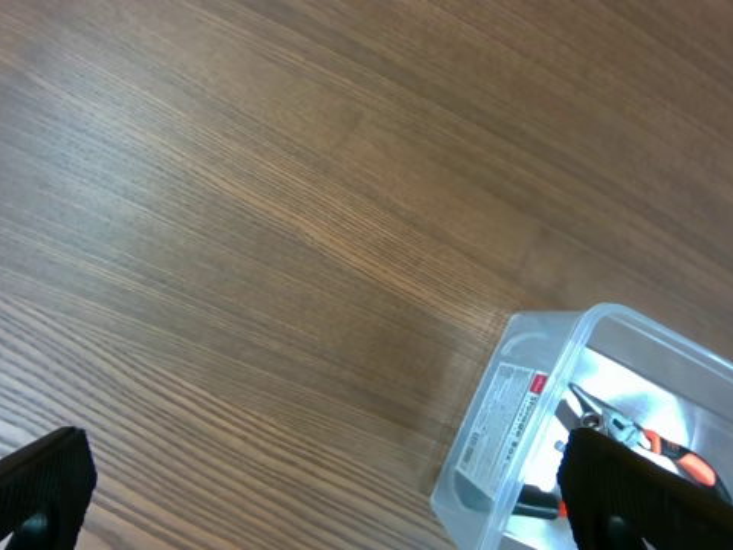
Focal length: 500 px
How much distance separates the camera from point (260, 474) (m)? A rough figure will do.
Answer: 0.34
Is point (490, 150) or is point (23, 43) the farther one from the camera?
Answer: point (490, 150)
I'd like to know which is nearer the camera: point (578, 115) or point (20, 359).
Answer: point (20, 359)
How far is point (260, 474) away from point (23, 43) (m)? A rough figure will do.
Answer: 0.32
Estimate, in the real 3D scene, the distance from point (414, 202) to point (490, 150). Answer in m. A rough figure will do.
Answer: 0.07
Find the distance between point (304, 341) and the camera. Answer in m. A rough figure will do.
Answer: 0.34
